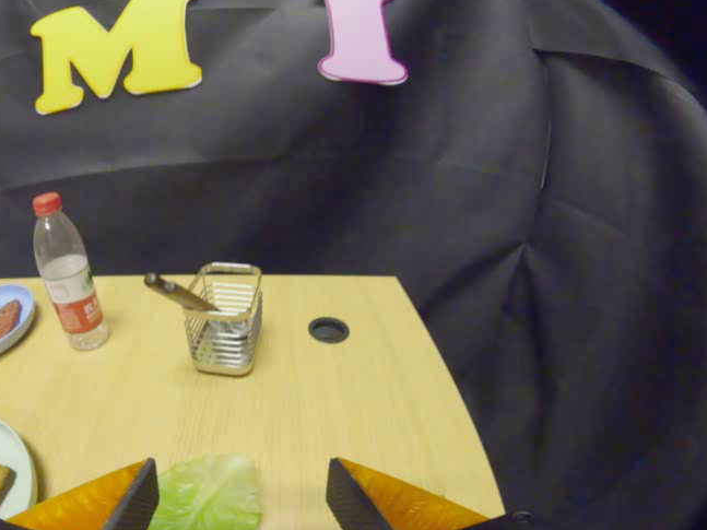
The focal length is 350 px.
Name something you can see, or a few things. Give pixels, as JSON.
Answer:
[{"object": "wire basket", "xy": [226, 320]}]

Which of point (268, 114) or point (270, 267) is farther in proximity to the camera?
point (270, 267)

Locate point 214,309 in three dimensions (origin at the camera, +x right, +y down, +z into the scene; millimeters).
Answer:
(-134, 49, 320)

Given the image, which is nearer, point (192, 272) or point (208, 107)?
point (208, 107)

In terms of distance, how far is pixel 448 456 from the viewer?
0.30 meters

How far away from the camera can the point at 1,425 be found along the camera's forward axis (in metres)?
0.17

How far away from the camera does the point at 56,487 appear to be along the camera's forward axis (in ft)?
0.53

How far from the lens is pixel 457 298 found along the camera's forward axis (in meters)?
0.81

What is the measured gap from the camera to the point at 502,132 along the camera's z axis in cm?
64.0

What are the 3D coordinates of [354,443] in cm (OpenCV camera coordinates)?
(1.2, 19.5, 30.4)

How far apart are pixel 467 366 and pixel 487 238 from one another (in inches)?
14.91

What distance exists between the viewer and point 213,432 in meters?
0.28

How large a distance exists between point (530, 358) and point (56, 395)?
863 mm

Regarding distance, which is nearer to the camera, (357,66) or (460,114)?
(357,66)

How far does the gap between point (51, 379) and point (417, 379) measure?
17.78 inches

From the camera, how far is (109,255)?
0.60 metres

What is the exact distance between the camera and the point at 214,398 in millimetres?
325

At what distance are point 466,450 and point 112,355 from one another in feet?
1.45
